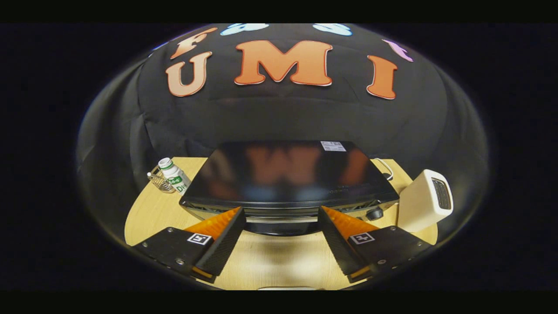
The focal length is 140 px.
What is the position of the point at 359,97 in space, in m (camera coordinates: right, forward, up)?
(0.281, 0.418, 0.277)

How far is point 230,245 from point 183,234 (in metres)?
0.041

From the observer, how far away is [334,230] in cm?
9.7

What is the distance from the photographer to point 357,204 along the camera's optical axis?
0.585ft

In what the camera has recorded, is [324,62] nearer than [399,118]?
Yes

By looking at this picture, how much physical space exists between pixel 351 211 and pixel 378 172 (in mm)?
108

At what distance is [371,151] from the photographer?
1.891ft

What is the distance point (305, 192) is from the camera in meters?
0.194

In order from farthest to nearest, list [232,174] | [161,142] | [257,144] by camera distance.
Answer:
[161,142] → [257,144] → [232,174]

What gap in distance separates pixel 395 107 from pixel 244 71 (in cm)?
61.6

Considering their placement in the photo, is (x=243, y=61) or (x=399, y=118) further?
(x=399, y=118)

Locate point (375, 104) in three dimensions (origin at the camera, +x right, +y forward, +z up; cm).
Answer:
(36.4, 42.7, 26.4)

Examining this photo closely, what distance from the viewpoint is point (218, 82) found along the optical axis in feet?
1.294

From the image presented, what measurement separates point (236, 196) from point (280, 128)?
0.399 m

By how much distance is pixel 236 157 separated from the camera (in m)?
0.267

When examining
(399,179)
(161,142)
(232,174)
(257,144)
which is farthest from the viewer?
(161,142)

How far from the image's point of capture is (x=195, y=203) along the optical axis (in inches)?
6.66

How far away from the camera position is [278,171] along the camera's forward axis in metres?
0.234

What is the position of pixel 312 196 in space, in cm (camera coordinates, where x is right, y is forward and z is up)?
(4.0, 18.8, -5.3)

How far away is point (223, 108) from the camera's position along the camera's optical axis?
472 millimetres

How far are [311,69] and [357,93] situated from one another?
0.639ft

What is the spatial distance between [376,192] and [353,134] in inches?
16.09

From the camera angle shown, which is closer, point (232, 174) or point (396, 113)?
point (232, 174)
